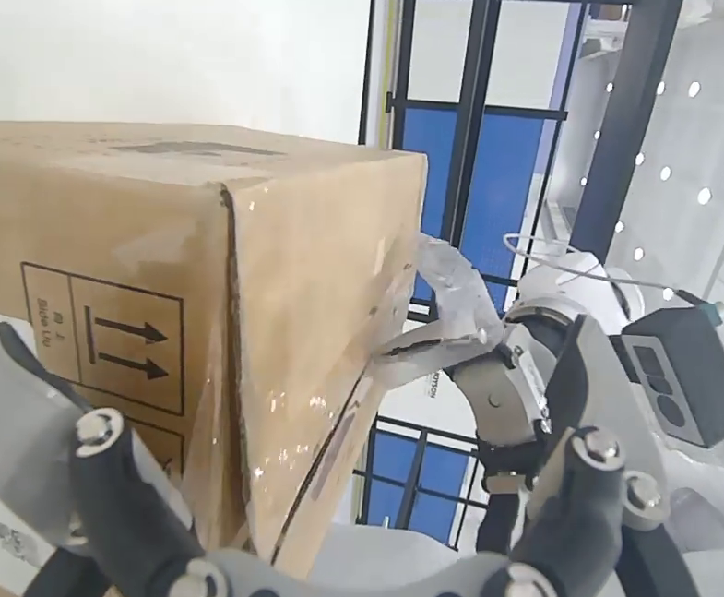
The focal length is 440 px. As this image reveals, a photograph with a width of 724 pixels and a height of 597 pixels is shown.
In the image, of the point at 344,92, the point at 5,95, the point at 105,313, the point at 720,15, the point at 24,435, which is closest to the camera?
the point at 24,435

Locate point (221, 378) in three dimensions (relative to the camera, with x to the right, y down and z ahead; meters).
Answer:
(-0.031, 0.018, 0.099)

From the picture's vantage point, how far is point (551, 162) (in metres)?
2.723

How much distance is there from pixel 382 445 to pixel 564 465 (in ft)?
12.289

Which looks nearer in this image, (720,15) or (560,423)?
(560,423)

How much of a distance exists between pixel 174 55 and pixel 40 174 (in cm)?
23.6

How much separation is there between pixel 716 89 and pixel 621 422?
6.713 metres

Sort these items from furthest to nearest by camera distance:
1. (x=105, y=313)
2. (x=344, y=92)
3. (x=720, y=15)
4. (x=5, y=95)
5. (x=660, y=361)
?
(x=720, y=15) → (x=344, y=92) → (x=660, y=361) → (x=5, y=95) → (x=105, y=313)

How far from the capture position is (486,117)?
106.57 inches

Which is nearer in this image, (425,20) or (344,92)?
(344,92)

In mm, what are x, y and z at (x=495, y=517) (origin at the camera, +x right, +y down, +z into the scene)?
(76, 123, 246)

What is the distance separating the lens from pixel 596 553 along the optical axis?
6.5 centimetres

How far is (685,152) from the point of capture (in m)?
5.208

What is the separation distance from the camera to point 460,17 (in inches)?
100.69

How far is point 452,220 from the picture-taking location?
103.1cm

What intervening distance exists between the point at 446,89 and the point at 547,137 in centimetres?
68.3

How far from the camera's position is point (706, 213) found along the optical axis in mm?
4934

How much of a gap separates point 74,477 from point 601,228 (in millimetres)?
1088

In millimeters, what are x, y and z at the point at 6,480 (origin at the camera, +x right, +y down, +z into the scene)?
(-61, 31, 72)

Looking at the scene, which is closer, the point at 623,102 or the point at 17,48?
the point at 17,48

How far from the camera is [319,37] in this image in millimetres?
494

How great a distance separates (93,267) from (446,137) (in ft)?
9.807

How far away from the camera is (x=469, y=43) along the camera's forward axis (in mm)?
887
